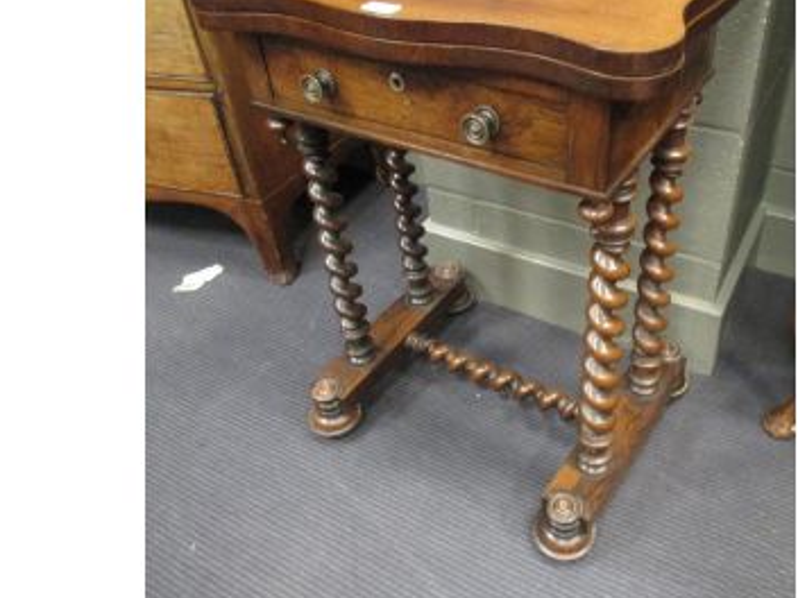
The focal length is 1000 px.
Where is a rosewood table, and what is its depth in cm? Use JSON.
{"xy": [499, 105], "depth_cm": 98.7}
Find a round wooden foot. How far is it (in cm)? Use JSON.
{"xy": [563, 528], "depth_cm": 125.4}
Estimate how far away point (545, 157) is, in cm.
98.9
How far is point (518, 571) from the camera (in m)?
1.265
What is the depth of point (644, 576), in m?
1.246
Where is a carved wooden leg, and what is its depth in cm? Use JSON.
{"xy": [599, 383], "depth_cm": 119.3}
